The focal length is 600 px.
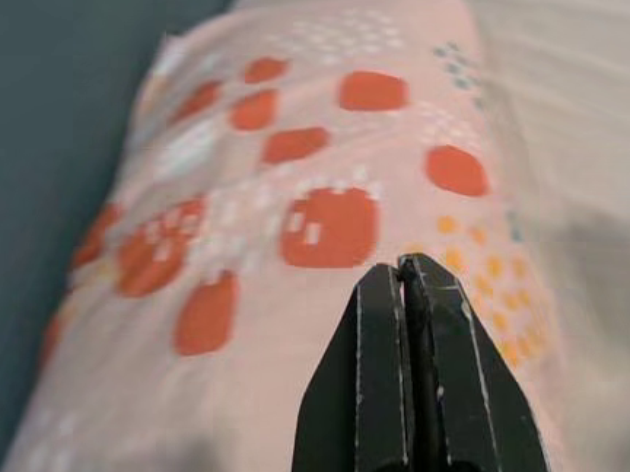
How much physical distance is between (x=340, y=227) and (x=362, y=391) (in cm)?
31.5

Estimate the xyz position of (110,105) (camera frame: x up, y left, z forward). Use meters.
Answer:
(0.126, 0.196, 0.588)

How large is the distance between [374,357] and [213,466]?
0.28 m

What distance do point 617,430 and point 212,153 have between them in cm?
34.9

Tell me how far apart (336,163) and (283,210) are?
5.5cm

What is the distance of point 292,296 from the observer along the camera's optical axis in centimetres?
36.2

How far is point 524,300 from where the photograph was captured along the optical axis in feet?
1.26

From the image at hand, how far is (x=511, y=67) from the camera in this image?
65.8 centimetres

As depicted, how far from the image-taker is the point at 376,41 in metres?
0.55

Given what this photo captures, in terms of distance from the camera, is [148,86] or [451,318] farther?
[148,86]

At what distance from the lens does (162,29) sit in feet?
2.30

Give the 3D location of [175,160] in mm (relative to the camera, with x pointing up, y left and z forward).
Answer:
(60, 109, 482)

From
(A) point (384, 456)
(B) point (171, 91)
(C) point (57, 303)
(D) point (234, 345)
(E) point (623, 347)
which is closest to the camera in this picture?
(A) point (384, 456)

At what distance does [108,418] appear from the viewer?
368mm

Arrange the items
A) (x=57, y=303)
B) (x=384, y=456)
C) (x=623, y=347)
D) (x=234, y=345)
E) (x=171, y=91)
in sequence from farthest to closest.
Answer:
(x=171, y=91)
(x=57, y=303)
(x=623, y=347)
(x=234, y=345)
(x=384, y=456)

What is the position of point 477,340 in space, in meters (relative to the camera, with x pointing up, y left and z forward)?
(-0.014, -0.022, 0.080)

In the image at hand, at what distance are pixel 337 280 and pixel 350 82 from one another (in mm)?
211

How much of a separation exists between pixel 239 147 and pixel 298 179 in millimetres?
70

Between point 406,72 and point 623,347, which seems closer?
point 623,347

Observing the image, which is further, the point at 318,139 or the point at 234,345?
the point at 318,139

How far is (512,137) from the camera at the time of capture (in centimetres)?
58.0

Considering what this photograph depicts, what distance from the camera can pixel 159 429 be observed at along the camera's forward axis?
1.149 ft

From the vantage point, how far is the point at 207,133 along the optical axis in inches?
19.37
